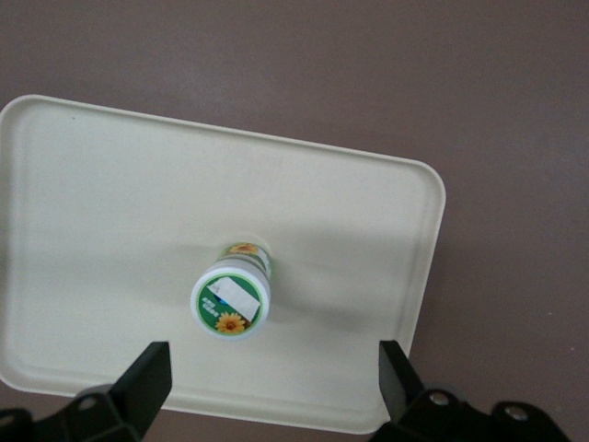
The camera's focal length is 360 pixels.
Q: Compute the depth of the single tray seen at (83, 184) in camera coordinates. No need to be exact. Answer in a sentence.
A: It's about 31 cm away.
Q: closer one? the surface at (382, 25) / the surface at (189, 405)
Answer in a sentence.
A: The surface at (382, 25) is nearer the lens.
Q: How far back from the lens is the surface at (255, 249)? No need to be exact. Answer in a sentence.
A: It's roughly 31 cm from the lens.
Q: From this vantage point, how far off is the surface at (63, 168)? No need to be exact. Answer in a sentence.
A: Its depth is about 31 cm.
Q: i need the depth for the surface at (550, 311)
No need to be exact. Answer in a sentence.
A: Its depth is about 34 cm.
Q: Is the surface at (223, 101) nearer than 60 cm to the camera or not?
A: Yes.
